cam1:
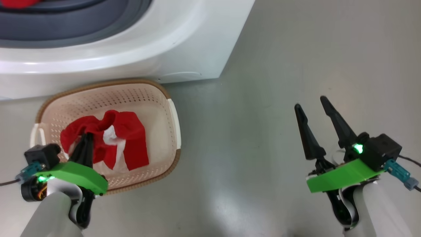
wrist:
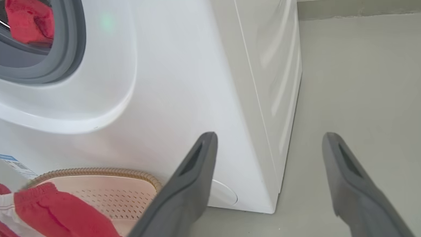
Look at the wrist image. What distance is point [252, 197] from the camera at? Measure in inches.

15.9in

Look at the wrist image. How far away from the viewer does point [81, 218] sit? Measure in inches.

13.5in

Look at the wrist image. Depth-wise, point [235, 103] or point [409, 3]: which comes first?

Point [235, 103]

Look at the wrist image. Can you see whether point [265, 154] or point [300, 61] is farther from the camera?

Point [300, 61]

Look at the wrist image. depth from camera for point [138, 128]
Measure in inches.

14.0in

